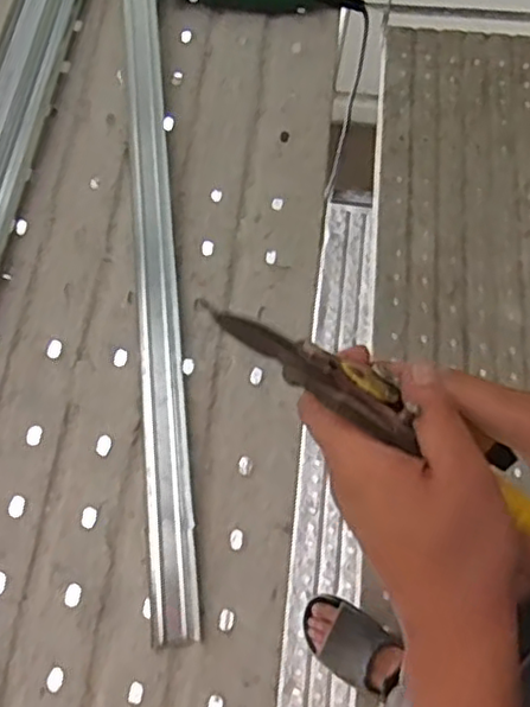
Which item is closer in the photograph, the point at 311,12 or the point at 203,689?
the point at 203,689

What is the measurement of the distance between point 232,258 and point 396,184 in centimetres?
102.5

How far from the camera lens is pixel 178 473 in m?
0.61

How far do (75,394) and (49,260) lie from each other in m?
0.14

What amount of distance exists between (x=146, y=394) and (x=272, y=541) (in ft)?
0.53

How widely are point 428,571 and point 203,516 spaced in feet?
1.00

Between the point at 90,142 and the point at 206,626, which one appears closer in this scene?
the point at 206,626

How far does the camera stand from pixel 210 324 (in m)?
0.67

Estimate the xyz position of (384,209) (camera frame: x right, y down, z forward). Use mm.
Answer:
(262, -318, 1623)

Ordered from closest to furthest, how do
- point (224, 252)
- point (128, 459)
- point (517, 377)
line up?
point (128, 459), point (224, 252), point (517, 377)

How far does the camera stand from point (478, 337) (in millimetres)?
1559

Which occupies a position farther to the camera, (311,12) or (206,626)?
(311,12)

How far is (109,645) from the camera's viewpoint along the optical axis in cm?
56.7

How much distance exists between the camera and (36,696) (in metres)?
0.55

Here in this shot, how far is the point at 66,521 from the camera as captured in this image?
601mm

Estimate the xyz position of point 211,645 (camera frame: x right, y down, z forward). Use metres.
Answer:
(-0.042, 0.222, 0.573)

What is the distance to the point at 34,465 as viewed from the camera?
61.7cm

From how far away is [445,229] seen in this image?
1620 millimetres

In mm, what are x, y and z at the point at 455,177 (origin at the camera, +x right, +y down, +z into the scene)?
(427, -397, 1668)

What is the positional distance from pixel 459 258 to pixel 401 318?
18.8 cm

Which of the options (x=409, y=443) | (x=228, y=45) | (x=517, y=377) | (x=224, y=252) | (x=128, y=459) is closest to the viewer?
(x=409, y=443)

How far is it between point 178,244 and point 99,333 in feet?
0.38

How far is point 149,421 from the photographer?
628 millimetres
